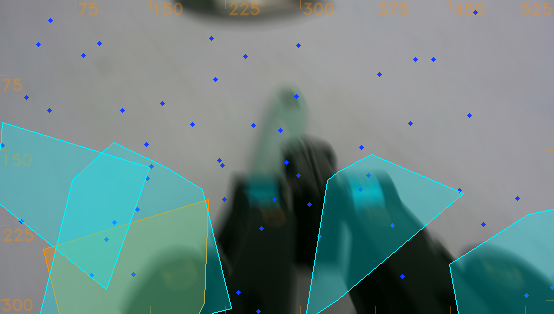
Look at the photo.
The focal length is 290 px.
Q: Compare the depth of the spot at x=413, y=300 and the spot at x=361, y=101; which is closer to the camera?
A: The spot at x=413, y=300
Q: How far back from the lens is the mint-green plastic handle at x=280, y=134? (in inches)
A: 4.3 inches
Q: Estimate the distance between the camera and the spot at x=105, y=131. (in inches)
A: 5.4 inches
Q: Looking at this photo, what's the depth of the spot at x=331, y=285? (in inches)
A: 3.7 inches
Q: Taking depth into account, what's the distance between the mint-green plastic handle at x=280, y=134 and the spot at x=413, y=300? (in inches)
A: 3.0 inches
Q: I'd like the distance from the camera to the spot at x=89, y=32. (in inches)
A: 7.1 inches
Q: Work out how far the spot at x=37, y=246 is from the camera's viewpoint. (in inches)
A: 4.4 inches
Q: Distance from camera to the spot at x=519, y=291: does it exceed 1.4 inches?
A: Yes
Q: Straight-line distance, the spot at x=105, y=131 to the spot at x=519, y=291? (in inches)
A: 6.2 inches
